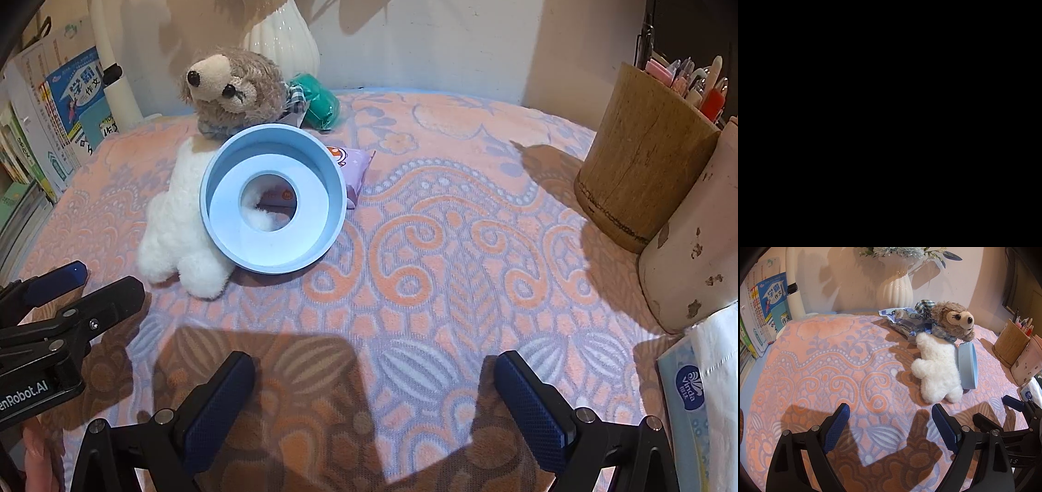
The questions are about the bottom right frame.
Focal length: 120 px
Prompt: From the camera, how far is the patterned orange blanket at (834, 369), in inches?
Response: 6.0

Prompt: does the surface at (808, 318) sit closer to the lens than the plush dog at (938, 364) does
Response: Nope

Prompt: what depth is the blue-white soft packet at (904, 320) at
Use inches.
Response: 7.5

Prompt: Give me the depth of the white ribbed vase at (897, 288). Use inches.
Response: 8.1

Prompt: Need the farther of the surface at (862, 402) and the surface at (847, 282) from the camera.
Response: surface at (847, 282)

